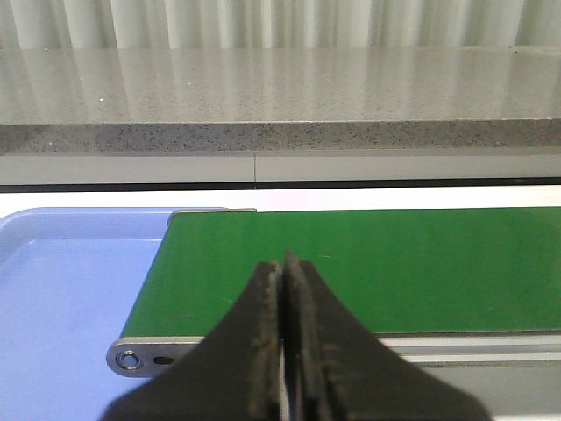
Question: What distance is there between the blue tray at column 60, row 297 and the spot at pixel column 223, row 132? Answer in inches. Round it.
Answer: 10in

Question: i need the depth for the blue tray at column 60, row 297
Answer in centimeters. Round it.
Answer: 39cm

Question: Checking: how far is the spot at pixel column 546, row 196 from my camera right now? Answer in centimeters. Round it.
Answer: 53cm

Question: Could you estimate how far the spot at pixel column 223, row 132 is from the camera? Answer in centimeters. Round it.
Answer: 55cm

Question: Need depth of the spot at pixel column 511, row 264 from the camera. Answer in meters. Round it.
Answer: 0.31m

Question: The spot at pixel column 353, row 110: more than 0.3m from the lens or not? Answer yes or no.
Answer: Yes

